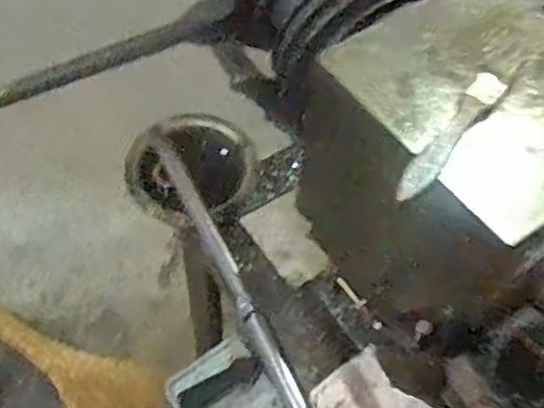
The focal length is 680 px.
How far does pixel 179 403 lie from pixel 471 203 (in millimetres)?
382

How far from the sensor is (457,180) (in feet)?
1.30

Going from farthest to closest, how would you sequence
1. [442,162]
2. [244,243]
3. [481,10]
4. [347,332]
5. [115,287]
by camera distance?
[115,287] → [244,243] → [347,332] → [481,10] → [442,162]

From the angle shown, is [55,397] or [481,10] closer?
[481,10]

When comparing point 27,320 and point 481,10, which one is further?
point 27,320

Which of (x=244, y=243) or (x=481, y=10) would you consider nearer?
(x=481, y=10)

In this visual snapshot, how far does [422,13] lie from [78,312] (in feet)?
3.84

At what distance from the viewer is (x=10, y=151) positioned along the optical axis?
1554 millimetres

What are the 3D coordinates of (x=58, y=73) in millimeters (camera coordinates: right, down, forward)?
(-167, -102, 522)

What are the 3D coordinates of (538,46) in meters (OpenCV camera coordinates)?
(0.175, -0.104, 0.452)

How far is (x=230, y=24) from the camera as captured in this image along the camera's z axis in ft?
1.85

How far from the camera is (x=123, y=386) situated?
4.403ft

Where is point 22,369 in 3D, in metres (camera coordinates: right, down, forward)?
(-0.507, 0.336, 1.363)

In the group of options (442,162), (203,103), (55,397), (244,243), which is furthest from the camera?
(203,103)

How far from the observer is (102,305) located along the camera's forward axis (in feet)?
4.81

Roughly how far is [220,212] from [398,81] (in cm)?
29.2

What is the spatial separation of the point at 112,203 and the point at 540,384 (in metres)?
1.24

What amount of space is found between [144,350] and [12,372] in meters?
0.27

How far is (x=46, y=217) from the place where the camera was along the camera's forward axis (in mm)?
1614

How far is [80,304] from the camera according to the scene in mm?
1465

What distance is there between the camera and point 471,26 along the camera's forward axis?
1.519ft

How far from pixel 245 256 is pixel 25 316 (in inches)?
35.47

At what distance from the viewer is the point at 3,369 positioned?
1372 millimetres
